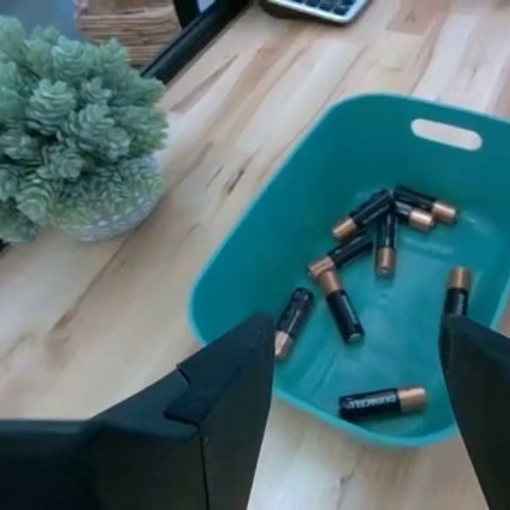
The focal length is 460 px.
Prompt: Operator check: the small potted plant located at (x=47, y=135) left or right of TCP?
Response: left

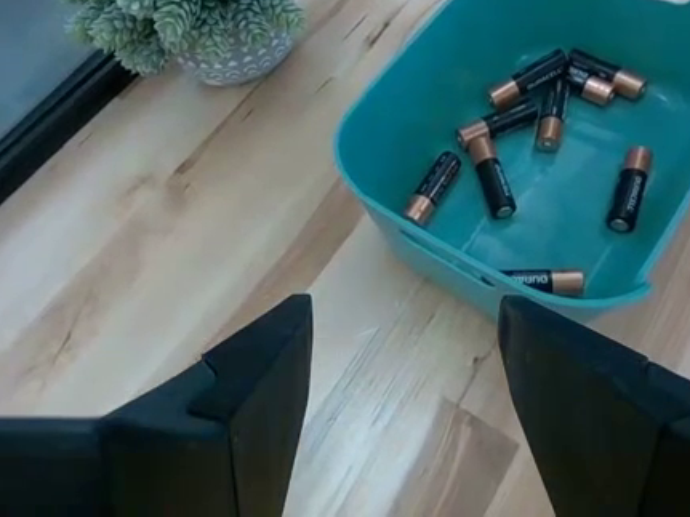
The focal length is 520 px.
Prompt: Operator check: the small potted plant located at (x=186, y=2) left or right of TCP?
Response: left

